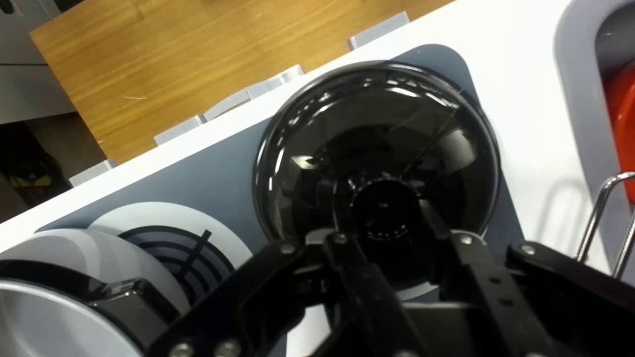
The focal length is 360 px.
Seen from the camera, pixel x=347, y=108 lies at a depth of 15.8 cm.
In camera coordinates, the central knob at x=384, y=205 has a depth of 16.2 cm.
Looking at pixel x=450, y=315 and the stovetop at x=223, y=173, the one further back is the stovetop at x=223, y=173.
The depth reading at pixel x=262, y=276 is 10.5 cm.
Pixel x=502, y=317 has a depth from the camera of 8.1 cm.
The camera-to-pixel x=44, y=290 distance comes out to 15.0 cm.
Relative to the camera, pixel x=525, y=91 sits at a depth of 16.9 cm.
